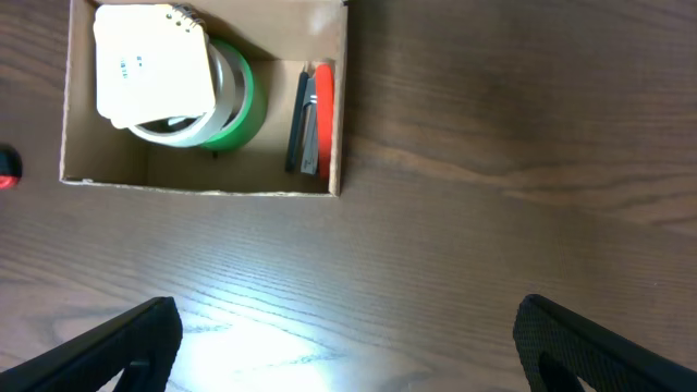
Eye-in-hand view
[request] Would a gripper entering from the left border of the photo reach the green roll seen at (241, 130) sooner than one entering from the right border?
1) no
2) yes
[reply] 2
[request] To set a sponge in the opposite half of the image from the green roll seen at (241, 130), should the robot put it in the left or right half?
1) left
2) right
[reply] 2
